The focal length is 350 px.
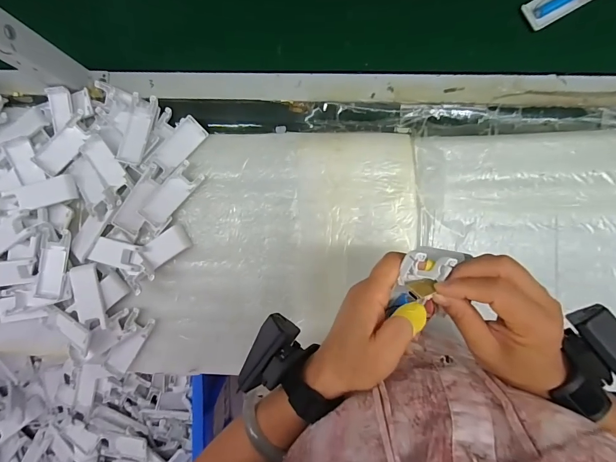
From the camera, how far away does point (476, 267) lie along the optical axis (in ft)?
0.942

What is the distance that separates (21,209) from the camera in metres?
0.471

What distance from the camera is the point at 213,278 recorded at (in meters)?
0.508

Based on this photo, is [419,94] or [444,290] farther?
[419,94]

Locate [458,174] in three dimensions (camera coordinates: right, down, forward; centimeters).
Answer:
(20.5, -7.8, 50.4)

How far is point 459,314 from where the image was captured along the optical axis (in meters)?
0.292

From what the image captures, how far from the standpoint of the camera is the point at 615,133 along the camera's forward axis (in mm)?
500

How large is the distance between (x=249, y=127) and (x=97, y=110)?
0.749 feet

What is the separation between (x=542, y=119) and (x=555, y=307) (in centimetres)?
34.2

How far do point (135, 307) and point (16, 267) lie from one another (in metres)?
0.181

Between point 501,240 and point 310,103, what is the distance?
326 millimetres

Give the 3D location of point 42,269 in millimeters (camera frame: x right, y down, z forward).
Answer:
(-398, 58, 485)

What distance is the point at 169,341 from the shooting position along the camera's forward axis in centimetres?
50.6

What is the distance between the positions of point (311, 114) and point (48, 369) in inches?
27.61

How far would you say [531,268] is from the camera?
1.661ft

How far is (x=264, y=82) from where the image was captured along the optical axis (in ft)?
1.708

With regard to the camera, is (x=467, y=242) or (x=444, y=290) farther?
(x=467, y=242)

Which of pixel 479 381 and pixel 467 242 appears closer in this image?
pixel 479 381

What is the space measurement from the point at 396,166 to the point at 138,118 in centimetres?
37.8

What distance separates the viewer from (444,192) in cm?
50.4

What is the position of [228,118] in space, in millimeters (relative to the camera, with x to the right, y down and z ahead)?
(-122, -171, 522)
